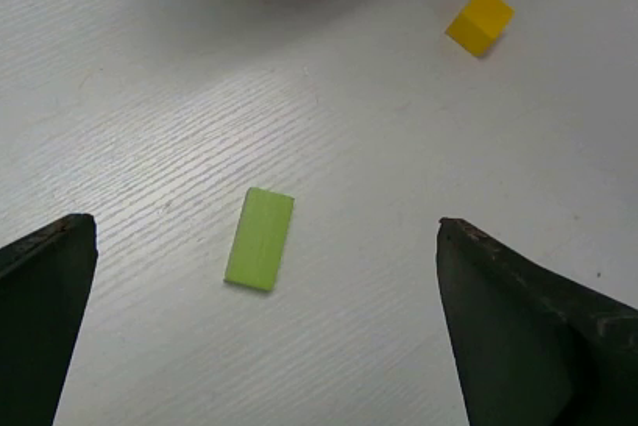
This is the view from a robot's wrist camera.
Query: Project the centers of the yellow cube at pixel (485, 16) and the lime green block at pixel (256, 253) onto the image's horizontal axis. Which end of the resulting interval, left or right, comes from the yellow cube at pixel (485, 16)?
Result: Right.
Query: From the camera's view, a person staring at the yellow cube at pixel (485, 16) hears 'look at the lime green block at pixel (256, 253)'. Which way do they turn, right or left?
Result: Left.
